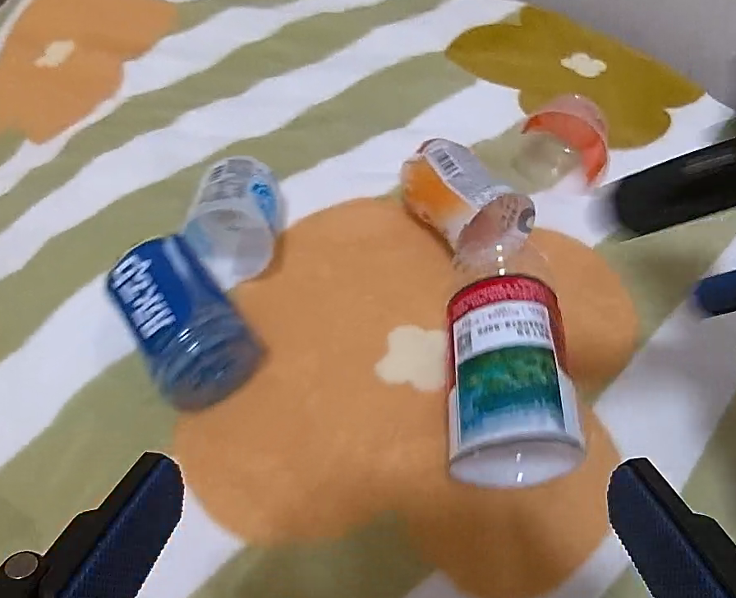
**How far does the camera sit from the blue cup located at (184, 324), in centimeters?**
27.5 cm

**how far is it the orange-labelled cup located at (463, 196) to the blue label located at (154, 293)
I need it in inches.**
8.0 in

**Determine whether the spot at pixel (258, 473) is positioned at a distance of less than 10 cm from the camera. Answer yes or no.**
no

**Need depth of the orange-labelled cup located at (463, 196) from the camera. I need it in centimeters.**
32.3 cm

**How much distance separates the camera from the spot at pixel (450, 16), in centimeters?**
57.7 cm

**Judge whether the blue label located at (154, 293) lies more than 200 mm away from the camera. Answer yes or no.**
yes

